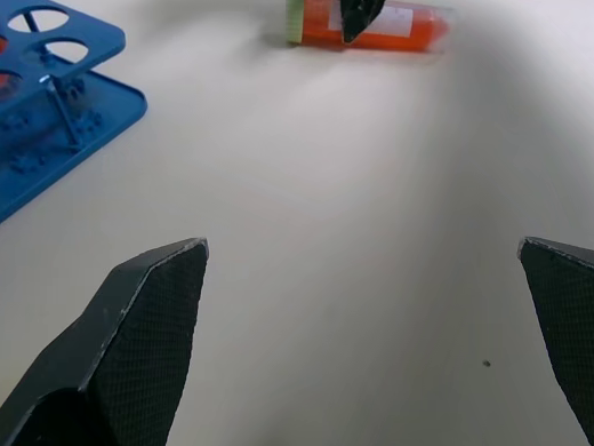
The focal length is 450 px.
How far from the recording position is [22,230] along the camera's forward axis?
0.196 meters

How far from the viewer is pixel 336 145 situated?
0.776 feet

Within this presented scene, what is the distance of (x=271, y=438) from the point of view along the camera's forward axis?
138 mm

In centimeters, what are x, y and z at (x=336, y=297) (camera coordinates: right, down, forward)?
(1.5, 2.9, 17.7)

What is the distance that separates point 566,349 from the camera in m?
0.079

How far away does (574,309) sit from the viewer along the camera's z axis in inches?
3.04

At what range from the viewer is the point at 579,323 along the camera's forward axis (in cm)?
7.5

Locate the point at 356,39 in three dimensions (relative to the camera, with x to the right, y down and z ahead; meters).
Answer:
(0.040, -0.122, 0.296)

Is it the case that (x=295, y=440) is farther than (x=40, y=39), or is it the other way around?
(x=40, y=39)

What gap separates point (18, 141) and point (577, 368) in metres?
0.244

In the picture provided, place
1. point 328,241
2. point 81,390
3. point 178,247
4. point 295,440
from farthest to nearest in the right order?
1. point 328,241
2. point 295,440
3. point 178,247
4. point 81,390

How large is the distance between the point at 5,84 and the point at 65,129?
30 mm

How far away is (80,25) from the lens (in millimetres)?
230

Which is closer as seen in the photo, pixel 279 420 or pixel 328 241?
pixel 279 420

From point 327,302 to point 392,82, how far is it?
163mm

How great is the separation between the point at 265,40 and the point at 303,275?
0.589 ft

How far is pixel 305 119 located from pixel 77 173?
118 mm

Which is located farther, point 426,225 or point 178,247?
point 426,225

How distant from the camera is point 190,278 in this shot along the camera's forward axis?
0.092 metres

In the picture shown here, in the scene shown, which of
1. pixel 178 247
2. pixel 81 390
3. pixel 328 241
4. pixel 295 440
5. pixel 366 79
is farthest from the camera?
pixel 366 79

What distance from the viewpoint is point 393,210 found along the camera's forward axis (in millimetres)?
208

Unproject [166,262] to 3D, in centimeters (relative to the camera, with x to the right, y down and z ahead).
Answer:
(-2.3, 0.7, 8.0)
